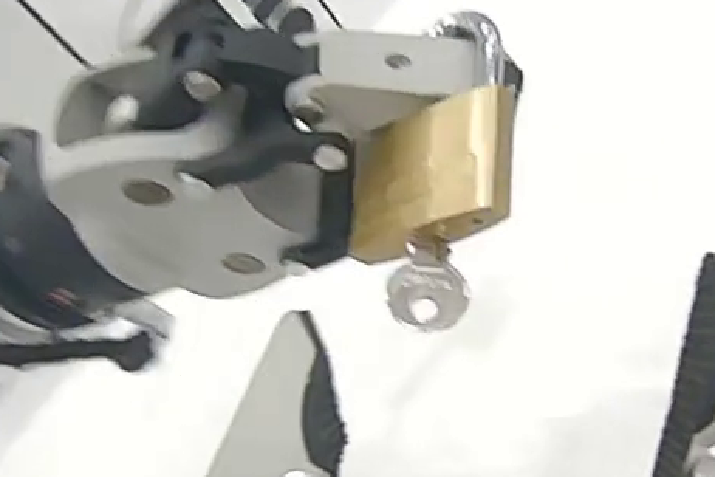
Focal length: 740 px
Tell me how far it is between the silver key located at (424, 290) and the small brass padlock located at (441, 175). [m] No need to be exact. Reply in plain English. Best guess: 0.03 m.
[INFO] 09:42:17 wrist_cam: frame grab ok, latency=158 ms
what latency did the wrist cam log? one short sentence The wrist cam logged a latency of 158 ms.
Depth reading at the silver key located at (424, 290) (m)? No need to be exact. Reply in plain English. Approximately 0.19 m.
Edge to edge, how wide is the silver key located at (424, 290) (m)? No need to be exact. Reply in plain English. Roughly 0.02 m.
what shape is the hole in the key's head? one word Round
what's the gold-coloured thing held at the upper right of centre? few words A brass padlock
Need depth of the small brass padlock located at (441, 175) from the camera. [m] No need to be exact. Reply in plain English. Estimated at 0.17 m.
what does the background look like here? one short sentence It's a plain, bright white surface.
